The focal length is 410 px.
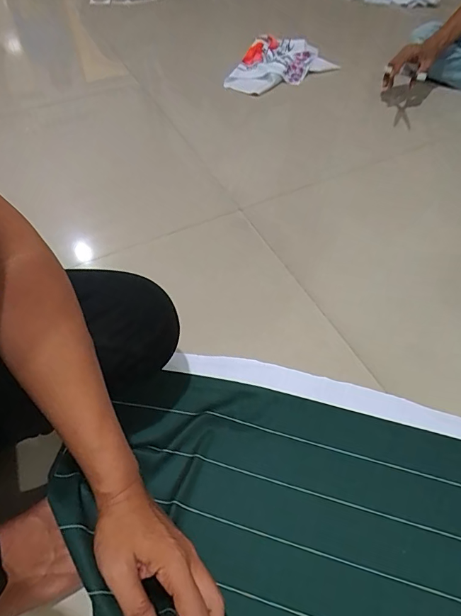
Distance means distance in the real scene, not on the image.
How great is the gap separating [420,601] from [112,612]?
316mm

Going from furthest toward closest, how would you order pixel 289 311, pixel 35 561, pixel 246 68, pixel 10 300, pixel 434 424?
pixel 246 68 > pixel 289 311 > pixel 434 424 > pixel 35 561 > pixel 10 300

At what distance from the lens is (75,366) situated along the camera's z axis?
36.9 centimetres

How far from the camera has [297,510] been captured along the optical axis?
0.485 m

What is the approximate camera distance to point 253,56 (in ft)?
3.670

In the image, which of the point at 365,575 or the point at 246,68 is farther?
the point at 246,68

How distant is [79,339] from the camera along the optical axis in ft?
1.246

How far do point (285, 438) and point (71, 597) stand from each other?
0.976 feet

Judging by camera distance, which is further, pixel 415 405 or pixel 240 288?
pixel 240 288

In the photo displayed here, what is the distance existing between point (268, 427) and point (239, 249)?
338 mm

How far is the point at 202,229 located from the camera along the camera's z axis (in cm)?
77.9

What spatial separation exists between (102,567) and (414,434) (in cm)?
40.5

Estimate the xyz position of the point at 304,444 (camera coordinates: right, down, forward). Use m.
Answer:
(0.097, 0.179, 0.531)

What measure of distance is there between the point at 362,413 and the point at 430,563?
0.179 m

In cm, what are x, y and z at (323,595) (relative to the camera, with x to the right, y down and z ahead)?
(10.0, 30.7, 43.2)

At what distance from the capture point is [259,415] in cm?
55.1

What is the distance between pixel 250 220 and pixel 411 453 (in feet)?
1.645

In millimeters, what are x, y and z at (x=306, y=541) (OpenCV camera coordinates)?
(87, 267, 464)

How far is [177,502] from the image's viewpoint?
482 millimetres

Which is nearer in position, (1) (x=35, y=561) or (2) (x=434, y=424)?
(1) (x=35, y=561)

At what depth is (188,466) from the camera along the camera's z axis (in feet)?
1.680

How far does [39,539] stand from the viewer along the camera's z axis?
41.8 centimetres

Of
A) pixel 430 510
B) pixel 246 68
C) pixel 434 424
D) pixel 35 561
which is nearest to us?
pixel 35 561
